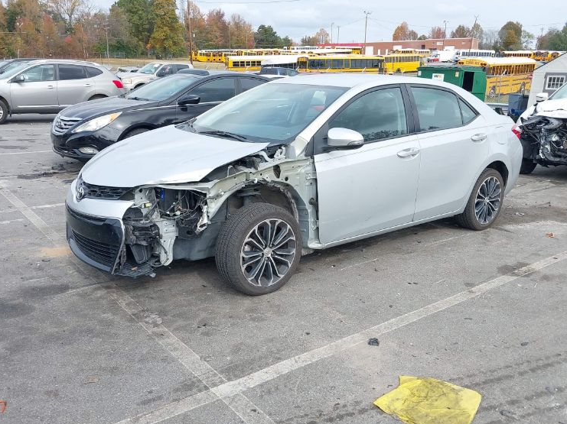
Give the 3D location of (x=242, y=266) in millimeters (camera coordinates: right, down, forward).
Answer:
(-320, 429, 4381)

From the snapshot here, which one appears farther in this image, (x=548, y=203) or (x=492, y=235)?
(x=548, y=203)

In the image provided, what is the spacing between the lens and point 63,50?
72.0 meters

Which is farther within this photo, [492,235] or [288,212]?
[492,235]

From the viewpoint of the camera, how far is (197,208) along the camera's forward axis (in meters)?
4.32

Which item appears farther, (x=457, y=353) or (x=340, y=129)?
(x=340, y=129)

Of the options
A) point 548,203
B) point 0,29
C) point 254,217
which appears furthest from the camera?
point 0,29

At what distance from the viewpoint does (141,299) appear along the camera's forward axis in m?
4.49

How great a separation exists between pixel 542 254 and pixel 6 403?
5.08 meters

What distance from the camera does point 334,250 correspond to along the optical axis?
18.9 ft

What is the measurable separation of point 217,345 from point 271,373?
1.64ft

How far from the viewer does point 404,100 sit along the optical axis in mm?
5491

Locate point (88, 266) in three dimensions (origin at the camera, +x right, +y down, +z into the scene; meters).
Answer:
(-1.83, 0.51, 5.17)

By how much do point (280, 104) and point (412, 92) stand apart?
4.37 ft

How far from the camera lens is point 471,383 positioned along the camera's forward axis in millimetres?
3414

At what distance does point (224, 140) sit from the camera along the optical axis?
16.0ft

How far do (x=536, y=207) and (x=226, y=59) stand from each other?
42.3 metres

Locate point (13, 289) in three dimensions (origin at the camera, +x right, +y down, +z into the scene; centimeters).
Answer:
(-226, 65, 461)

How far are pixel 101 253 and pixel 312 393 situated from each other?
6.58 ft

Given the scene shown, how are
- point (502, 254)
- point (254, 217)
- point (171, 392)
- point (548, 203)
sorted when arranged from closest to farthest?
point (171, 392) < point (254, 217) < point (502, 254) < point (548, 203)

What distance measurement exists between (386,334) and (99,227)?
2.26 m

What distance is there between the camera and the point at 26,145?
11.9 meters

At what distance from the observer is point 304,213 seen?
15.7 ft
